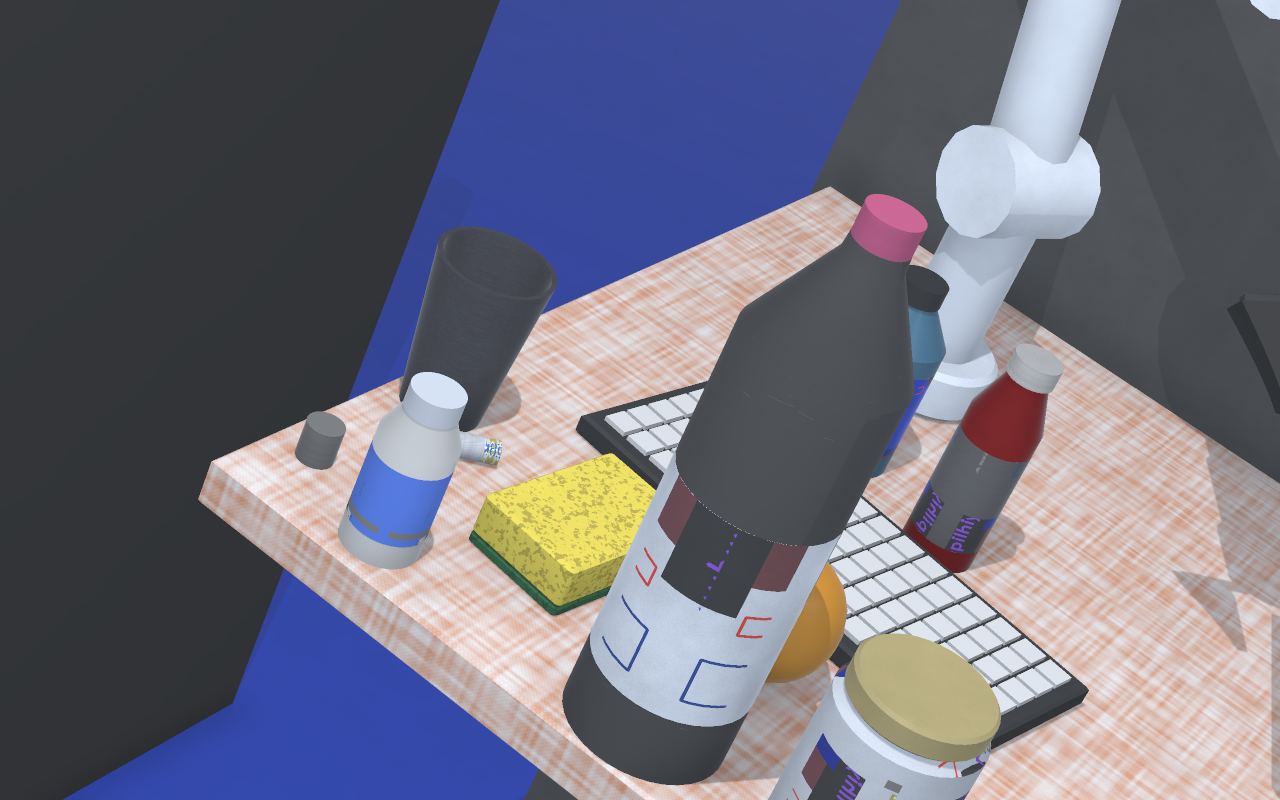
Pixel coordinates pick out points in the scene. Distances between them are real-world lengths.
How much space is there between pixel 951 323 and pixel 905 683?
47.8cm

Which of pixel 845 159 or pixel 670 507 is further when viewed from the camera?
pixel 845 159

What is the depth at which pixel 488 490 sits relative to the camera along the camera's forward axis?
4.574 ft

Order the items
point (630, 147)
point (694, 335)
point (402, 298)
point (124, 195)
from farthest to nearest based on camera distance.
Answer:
point (630, 147), point (402, 298), point (124, 195), point (694, 335)

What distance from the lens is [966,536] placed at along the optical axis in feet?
4.875

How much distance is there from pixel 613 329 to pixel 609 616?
38.9cm

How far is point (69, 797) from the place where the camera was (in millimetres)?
2221

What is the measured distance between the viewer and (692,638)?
119.6 cm

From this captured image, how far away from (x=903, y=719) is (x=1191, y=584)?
1.600 ft

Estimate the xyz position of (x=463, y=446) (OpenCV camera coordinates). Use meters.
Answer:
(-0.097, 0.026, 1.401)

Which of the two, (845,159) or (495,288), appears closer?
(495,288)

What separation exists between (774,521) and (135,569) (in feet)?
3.390

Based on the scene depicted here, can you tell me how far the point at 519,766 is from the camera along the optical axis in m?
2.477

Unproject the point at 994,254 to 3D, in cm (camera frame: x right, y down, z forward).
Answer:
(22.3, -9.1, 159.6)

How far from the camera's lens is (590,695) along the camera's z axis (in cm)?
124.0

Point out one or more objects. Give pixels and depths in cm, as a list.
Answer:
- cylinder (320, 440): 134.1 cm
- jar (895, 727): 116.5 cm

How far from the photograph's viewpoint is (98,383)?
72.91 inches

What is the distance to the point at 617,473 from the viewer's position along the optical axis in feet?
4.576
